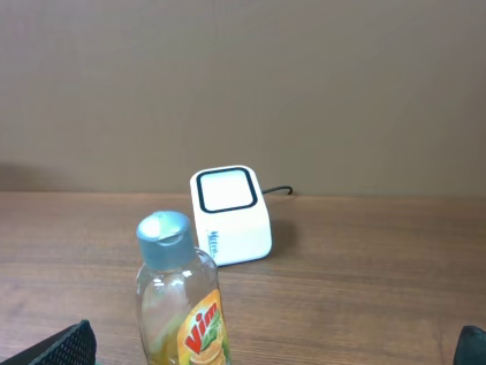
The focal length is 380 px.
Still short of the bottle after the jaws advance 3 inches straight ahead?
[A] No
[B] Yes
[B] Yes
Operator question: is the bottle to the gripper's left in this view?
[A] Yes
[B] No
[A] Yes
